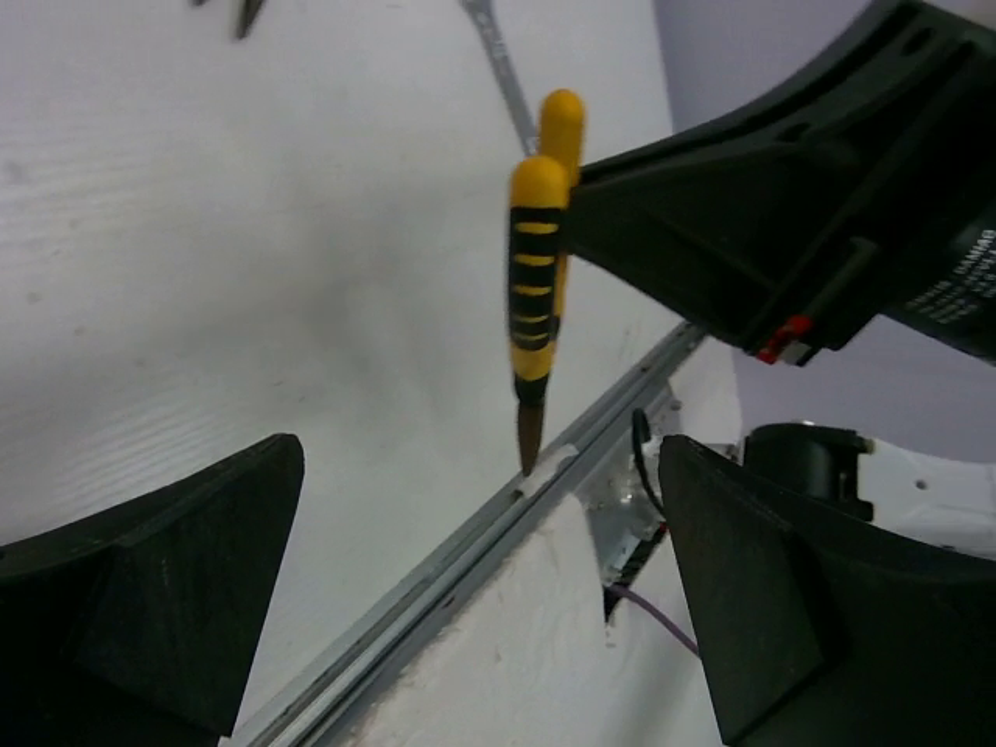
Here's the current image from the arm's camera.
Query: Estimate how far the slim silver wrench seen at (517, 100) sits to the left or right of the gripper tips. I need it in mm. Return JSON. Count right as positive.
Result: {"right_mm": 16}
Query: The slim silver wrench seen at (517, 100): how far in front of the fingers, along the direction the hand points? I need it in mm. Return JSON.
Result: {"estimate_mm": 307}
